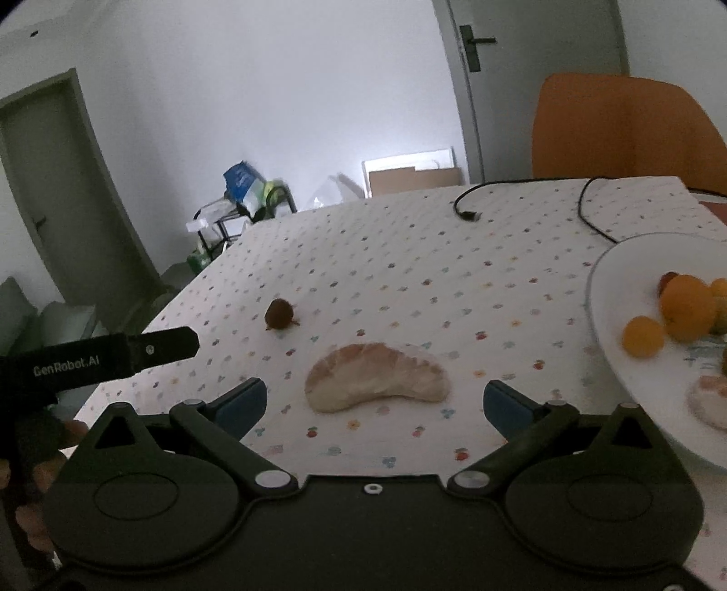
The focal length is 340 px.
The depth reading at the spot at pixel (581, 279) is 9.1 inches.
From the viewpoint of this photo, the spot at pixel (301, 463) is 6.7 inches away.
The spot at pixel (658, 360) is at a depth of 5.8 inches.
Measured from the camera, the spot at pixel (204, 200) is 78.6 inches away.
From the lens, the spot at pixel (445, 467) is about 5.9 inches away.
